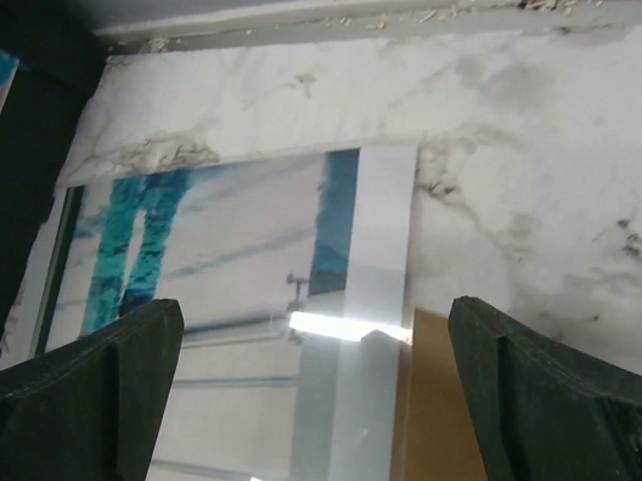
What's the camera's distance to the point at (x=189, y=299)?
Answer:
It's roughly 26.4 centimetres from the lens.
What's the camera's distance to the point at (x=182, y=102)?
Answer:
It's roughly 30.8 centimetres from the lens.
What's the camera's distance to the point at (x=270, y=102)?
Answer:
It's roughly 26.7 centimetres from the lens.
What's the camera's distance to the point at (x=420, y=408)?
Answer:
It's roughly 18.3 centimetres from the lens.
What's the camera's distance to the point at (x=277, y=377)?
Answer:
It's roughly 22.2 centimetres from the lens.
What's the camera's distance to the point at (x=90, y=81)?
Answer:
It's roughly 35.7 centimetres from the lens.
